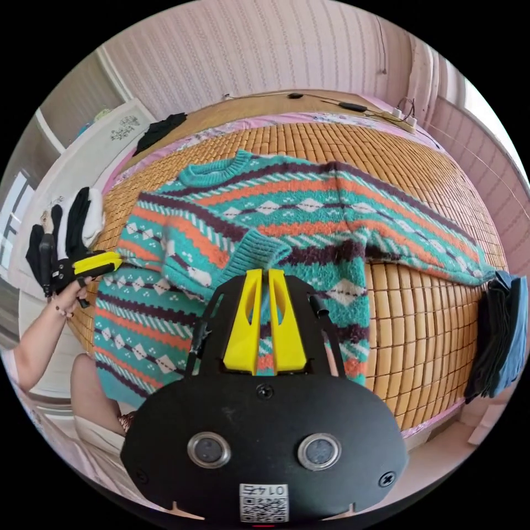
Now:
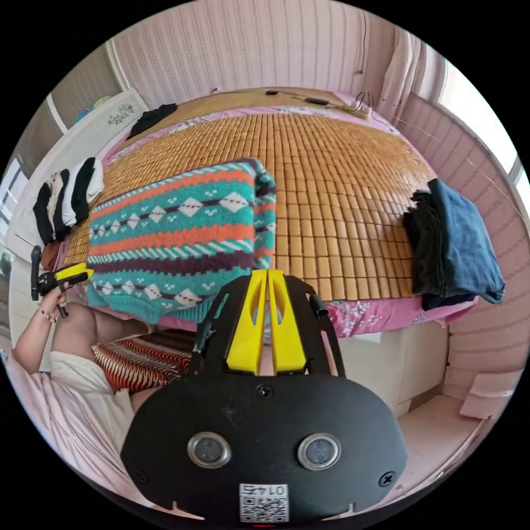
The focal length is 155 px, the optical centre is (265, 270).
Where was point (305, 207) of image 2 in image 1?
[399, 322]
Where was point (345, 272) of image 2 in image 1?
[420, 401]
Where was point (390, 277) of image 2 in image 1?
[453, 388]
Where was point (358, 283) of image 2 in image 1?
[427, 407]
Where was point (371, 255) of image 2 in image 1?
[446, 372]
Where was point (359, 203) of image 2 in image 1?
[448, 299]
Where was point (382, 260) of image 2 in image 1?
[453, 373]
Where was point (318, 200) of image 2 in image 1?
[413, 305]
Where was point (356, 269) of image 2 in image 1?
[430, 394]
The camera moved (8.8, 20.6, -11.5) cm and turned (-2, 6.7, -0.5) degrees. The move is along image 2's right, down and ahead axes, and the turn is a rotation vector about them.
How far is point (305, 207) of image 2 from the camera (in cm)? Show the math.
Match in image 1: (399, 322)
Lens distortion: too large to triangulate
Estimated depth: about 30.8 cm
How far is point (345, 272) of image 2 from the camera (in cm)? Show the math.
Match in image 1: (420, 401)
Lens distortion: too large to triangulate
Estimated depth: about 26.0 cm
